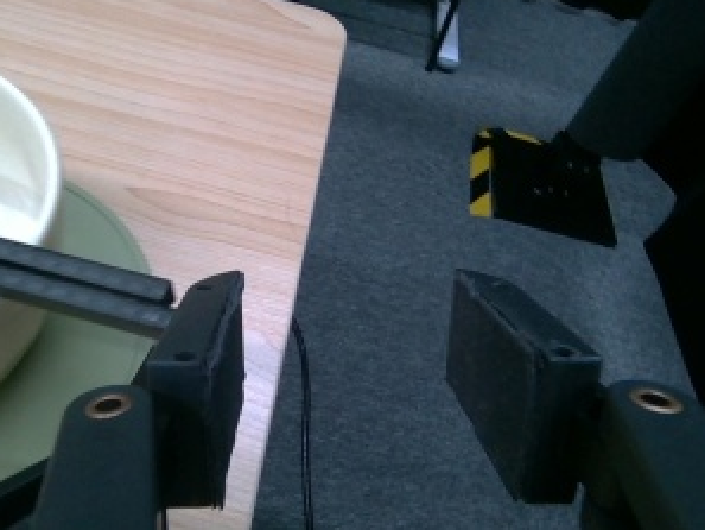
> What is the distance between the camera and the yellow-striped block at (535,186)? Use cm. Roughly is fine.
135
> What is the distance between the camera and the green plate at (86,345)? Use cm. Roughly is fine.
17
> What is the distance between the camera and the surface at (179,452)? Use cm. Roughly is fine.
7
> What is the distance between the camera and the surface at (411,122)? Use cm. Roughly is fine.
141
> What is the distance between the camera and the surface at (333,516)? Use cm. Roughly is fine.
80
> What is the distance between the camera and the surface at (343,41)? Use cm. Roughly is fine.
33
